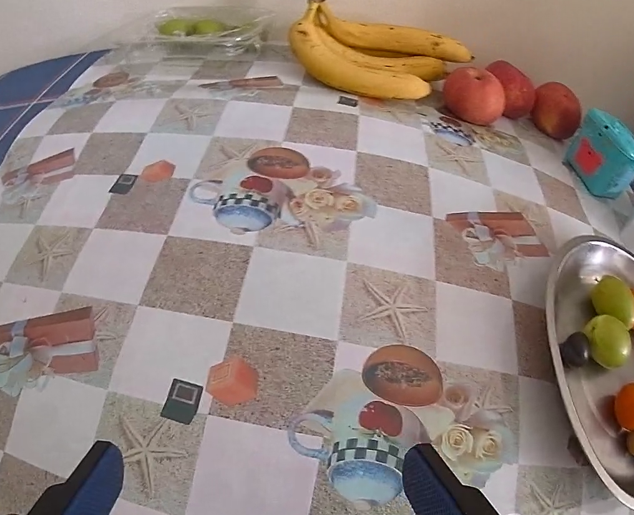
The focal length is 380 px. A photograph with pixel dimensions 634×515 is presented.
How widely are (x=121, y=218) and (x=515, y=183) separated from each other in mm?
366

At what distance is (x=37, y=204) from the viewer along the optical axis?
0.925 ft

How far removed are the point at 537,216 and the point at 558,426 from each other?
196mm

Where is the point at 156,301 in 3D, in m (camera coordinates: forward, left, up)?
(0.236, 0.105, -0.027)

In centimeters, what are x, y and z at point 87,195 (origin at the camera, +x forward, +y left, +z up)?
(29.0, 19.5, 6.3)

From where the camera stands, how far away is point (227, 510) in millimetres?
165

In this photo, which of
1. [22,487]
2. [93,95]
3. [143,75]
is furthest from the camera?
[143,75]

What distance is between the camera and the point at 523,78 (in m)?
0.41

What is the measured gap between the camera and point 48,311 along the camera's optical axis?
22.2cm

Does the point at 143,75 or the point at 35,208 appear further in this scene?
the point at 143,75

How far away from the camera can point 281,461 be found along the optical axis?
18.5cm

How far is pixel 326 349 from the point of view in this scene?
229 millimetres

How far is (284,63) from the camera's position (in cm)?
45.0

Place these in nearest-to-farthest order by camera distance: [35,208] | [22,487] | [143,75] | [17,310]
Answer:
[22,487] → [17,310] → [35,208] → [143,75]

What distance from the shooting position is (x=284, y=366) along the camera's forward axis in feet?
0.72

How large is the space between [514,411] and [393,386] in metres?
0.09

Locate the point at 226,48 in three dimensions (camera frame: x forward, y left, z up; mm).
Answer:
(387, 91, 246)

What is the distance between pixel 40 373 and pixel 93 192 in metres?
0.17

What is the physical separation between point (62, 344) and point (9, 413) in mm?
62

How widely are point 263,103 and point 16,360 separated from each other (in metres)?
0.33

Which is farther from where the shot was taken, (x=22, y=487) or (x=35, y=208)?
(x=35, y=208)

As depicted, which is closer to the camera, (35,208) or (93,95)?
(35,208)

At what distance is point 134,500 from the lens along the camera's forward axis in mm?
160
